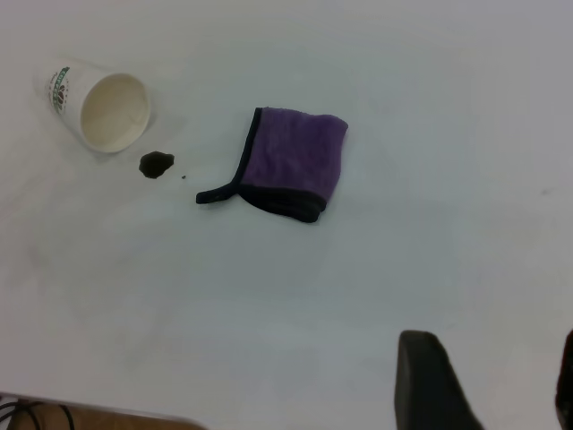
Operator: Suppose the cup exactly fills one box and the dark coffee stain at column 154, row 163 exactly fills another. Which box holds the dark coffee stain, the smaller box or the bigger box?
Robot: The smaller box.
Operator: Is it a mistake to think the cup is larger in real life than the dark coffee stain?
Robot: No.
